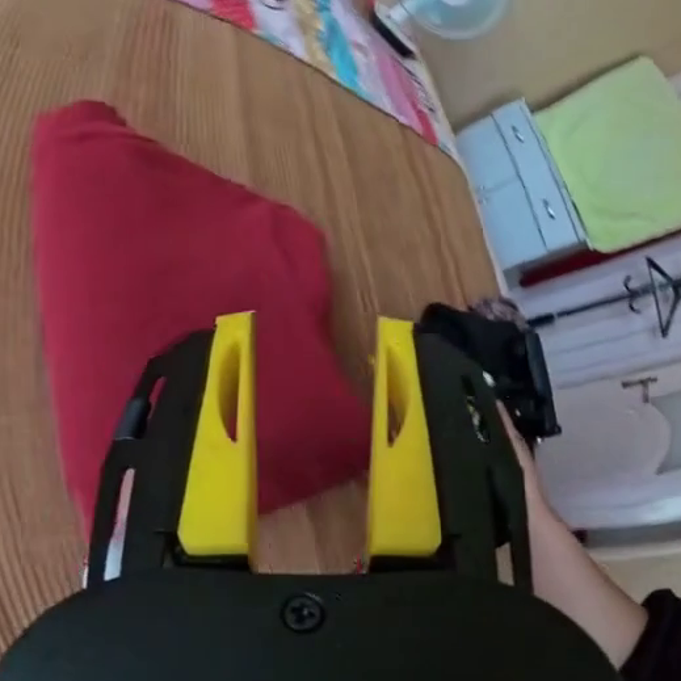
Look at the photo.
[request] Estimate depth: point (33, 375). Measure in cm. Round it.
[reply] 21 cm.
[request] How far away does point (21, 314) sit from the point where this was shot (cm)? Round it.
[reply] 21 cm.
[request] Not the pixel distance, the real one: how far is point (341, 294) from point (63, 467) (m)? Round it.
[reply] 0.36 m.
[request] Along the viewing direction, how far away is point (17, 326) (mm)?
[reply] 205 mm.
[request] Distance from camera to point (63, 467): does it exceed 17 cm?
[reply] Yes.
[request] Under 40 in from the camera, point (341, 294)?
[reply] Yes.
